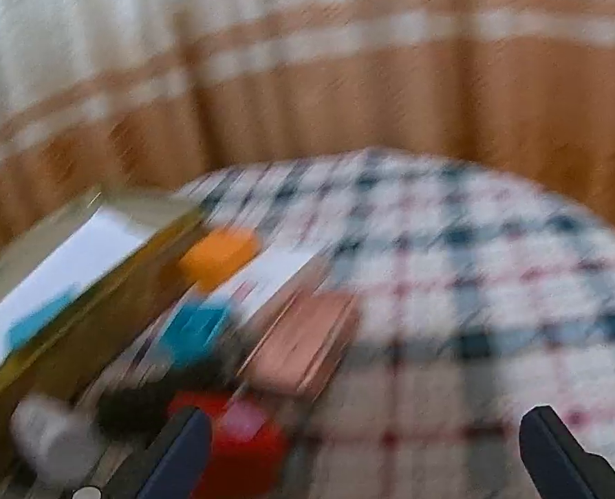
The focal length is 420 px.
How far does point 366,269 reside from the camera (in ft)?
0.929

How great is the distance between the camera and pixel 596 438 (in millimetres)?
129

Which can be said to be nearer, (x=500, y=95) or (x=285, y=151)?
(x=500, y=95)

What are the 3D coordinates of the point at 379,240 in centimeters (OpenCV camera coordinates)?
(5.3, -0.7, 31.1)

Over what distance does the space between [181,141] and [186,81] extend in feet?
0.279

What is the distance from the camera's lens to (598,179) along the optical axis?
0.484 m

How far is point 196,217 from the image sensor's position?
1.022ft

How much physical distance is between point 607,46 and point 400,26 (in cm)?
27.1

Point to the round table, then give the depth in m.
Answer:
(497, 300), 0.222 m

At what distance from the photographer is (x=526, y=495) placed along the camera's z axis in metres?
0.122

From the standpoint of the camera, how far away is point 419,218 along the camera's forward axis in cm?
32.2

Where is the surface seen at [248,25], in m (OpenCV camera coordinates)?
(-0.078, -0.271, 0.457)

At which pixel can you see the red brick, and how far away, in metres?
[242, 445], 0.147 metres

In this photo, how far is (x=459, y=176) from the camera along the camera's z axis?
362 mm

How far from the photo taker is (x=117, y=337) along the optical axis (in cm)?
26.1

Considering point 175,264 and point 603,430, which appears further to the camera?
point 175,264

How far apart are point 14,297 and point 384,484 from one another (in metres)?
0.377

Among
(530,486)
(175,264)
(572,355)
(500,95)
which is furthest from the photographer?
(500,95)

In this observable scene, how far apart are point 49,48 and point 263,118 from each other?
445mm
